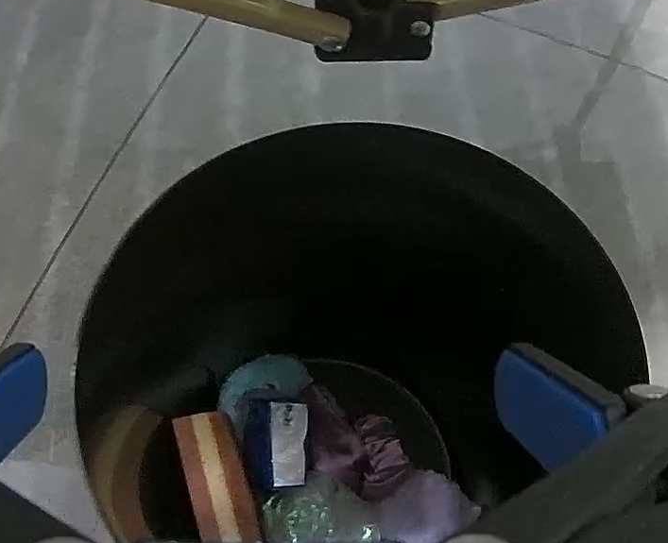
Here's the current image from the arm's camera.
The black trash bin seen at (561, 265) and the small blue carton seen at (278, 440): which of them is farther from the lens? It's the small blue carton.
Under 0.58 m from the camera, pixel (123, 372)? yes
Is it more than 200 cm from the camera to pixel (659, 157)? no
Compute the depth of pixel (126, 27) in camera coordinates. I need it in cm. It's about 67.5 cm away.
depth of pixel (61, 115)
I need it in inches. Around 24.5 in.
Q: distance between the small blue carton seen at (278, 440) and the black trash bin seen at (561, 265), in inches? Roughly 7.7 in.
